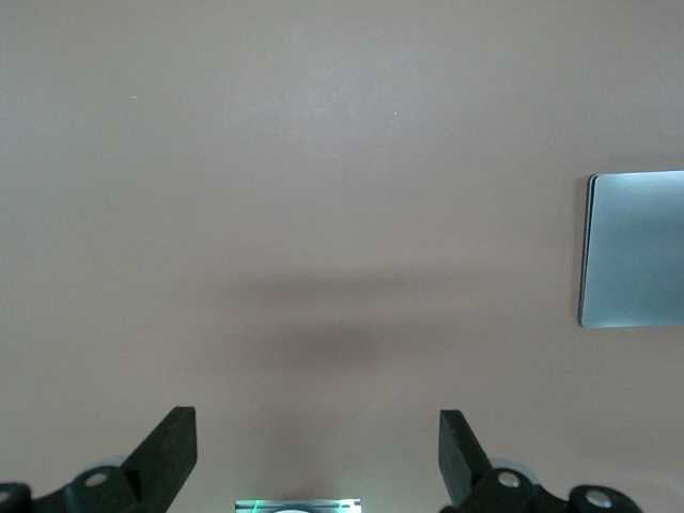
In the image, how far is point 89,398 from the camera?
1.992ft

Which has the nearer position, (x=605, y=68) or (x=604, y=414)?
(x=605, y=68)

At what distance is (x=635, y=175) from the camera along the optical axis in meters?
0.530

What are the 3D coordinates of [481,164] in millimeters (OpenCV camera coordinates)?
(176, -126, 535)

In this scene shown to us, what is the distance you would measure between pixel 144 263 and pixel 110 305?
0.081 m

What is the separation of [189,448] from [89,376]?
22.21 inches

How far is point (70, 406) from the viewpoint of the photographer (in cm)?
61.0

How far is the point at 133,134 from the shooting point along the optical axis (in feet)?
1.742

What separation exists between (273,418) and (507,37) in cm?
60.1

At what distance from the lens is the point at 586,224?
547 millimetres

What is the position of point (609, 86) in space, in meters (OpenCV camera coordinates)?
(0.331, -0.219, 0.514)

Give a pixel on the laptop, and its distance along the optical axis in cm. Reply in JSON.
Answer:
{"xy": [637, 248], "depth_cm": 54.8}

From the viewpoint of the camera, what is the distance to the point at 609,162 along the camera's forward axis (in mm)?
533

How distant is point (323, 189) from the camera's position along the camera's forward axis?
543mm

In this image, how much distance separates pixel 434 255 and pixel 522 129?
0.640 ft

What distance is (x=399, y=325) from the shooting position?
579 millimetres

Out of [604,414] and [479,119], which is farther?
[604,414]

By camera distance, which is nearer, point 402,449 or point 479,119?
point 479,119
